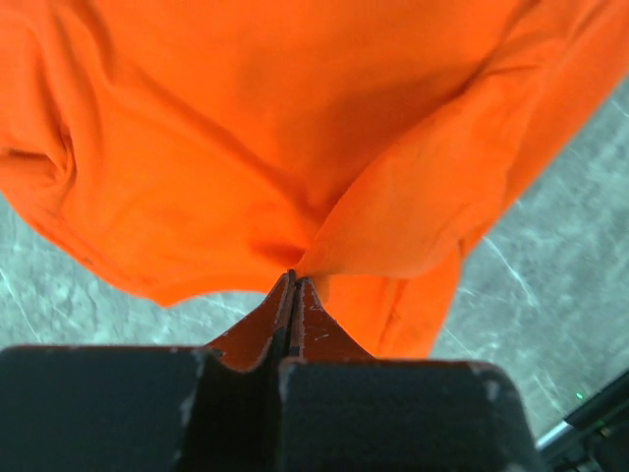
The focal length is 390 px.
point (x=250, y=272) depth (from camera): 27 centimetres
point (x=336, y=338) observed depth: 9 centimetres
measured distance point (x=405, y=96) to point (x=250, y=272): 15 centimetres
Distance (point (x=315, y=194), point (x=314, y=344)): 17 centimetres
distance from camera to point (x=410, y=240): 22 centimetres
